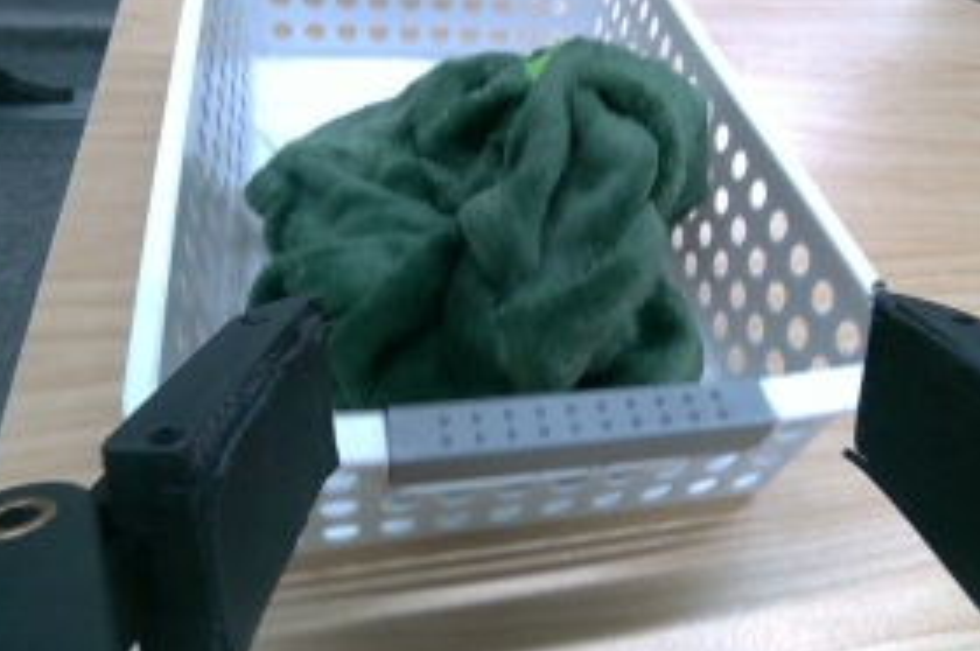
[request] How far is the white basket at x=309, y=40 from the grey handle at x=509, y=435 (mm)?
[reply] 257 millimetres
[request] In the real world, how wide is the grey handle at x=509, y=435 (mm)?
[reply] 14 millimetres
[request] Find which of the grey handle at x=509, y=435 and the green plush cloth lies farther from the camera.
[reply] the green plush cloth
